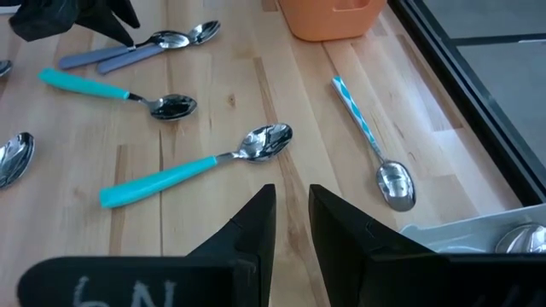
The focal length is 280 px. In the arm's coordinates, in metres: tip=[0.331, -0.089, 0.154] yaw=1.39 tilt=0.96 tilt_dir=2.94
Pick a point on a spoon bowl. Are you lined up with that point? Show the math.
Spoon bowl: at (18, 149)
Spot straight below the gripper: (276, 273)
Gap right in the picture ≈ -0.251 m
Gap up in the picture ≈ 0.103 m
Picture right, in the arm's axes = (cos(yaw), sin(yaw)) = (cos(1.39), sin(1.39)) = (0.180, 0.984)
Picture up, in the arm's axes = (-sin(yaw), cos(yaw)) = (-0.984, 0.180)
Move = gap right * picture right + gap up * picture up = -0.251 * (0.180, 0.984) + 0.103 * (-0.984, 0.180) = (-0.147, -0.228) m
New position = tip + move = (0.331, -0.089) + (-0.147, -0.228) = (0.184, -0.317) m
Length of the move = sqrt((-0.147)^2 + (-0.228)^2) = 0.271 m
Lined up (within 0.02 m)? 0.271 >= 0.02, so no
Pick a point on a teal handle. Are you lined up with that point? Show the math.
Teal handle: at (116, 196)
Spot straight below the gripper: (276, 273)
Gap right in the picture ≈ -0.146 m
Gap up in the picture ≈ 0.059 m
Picture right, in the arm's axes = (cos(yaw), sin(yaw)) = (cos(1.39), sin(1.39)) = (0.180, 0.984)
Picture up, in the arm's axes = (-sin(yaw), cos(yaw)) = (-0.984, 0.180)
Move = gap right * picture right + gap up * picture up = -0.146 * (0.180, 0.984) + 0.059 * (-0.984, 0.180) = (-0.084, -0.133) m
New position = tip + move = (0.331, -0.089) + (-0.084, -0.133) = (0.247, -0.222) m
Length of the move = sqrt((-0.084)^2 + (-0.133)^2) = 0.157 m
Lined up (within 0.02 m)? 0.157 >= 0.02, so no
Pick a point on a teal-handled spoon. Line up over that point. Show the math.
Teal-handled spoon: at (266, 141)
Spot straight below the gripper: (276, 273)
Gap right in the picture ≈ -0.011 m
Gap up in the picture ≈ 0.124 m
Picture right, in the arm's axes = (cos(yaw), sin(yaw)) = (cos(1.39), sin(1.39)) = (0.180, 0.984)
Picture up, in the arm's axes = (-sin(yaw), cos(yaw)) = (-0.984, 0.180)
Move = gap right * picture right + gap up * picture up = -0.011 * (0.180, 0.984) + 0.124 * (-0.984, 0.180) = (-0.124, 0.011) m
New position = tip + move = (0.331, -0.089) + (-0.124, 0.011) = (0.207, -0.078) m
Length of the move = sqrt((-0.124)^2 + 0.011^2) = 0.124 m
Already lined up (within 0.02 m)? 0.124 >= 0.02, so no
